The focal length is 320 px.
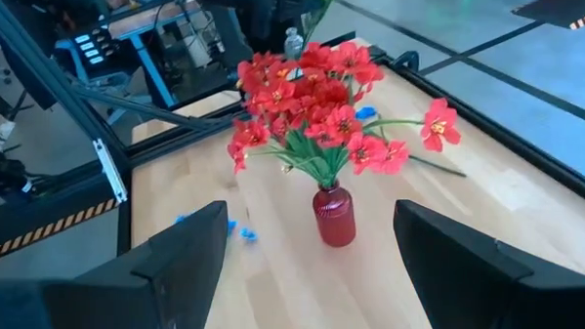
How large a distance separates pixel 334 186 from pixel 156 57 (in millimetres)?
1930

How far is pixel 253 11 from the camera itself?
0.478 m

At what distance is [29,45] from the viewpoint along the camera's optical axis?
1.788 ft

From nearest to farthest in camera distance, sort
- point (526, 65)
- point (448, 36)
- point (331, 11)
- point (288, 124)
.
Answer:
point (288, 124) → point (526, 65) → point (448, 36) → point (331, 11)

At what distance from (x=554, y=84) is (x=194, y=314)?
2357 mm

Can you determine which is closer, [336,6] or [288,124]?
[288,124]

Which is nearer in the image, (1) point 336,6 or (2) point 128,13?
(2) point 128,13

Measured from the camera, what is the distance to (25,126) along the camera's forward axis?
2.917 meters

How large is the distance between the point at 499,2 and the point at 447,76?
1.137 meters

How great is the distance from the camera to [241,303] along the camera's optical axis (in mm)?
485

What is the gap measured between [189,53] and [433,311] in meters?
2.973

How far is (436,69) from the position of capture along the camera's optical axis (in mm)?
2155

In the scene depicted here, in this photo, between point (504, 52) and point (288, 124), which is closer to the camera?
point (288, 124)

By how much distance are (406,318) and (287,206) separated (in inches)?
10.58

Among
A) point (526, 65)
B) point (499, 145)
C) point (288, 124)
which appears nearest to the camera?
point (288, 124)

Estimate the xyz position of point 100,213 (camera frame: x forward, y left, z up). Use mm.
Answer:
(1926, 1196, -303)

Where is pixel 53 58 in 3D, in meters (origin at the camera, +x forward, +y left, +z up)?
(0.582, 0.456, 0.203)

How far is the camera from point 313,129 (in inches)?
10.82

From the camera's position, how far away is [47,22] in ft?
5.320

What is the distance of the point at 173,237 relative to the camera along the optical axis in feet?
0.243

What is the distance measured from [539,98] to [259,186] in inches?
73.15

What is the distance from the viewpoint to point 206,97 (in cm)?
94.6

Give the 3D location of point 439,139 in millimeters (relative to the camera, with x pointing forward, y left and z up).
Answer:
(218, -100, 17)
